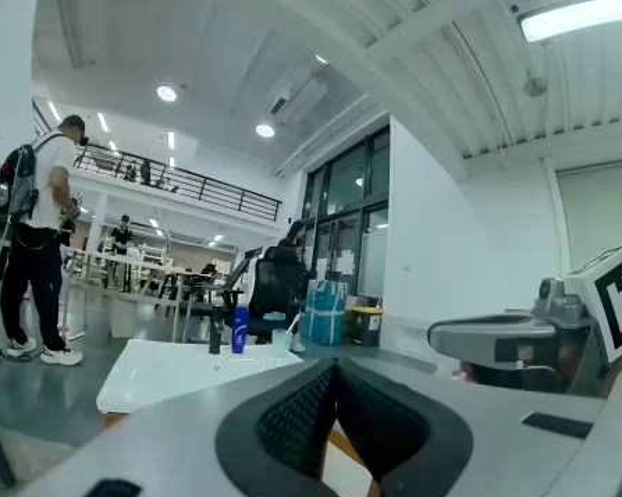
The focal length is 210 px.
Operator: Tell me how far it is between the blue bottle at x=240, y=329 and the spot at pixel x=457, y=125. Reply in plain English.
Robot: The distance separating the blue bottle at x=240, y=329 and the spot at pixel x=457, y=125 is roughly 2.63 metres.
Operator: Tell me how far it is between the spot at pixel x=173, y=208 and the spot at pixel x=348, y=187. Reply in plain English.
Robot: The distance separating the spot at pixel x=173, y=208 and the spot at pixel x=348, y=187 is roughly 4.57 metres.
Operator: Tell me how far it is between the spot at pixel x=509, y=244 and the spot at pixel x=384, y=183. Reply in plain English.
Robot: The distance separating the spot at pixel x=509, y=244 and the spot at pixel x=384, y=183 is roughly 2.66 metres.
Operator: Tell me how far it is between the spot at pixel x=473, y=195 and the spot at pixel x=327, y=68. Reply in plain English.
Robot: The distance separating the spot at pixel x=473, y=195 and the spot at pixel x=327, y=68 is roughly 4.00 metres.
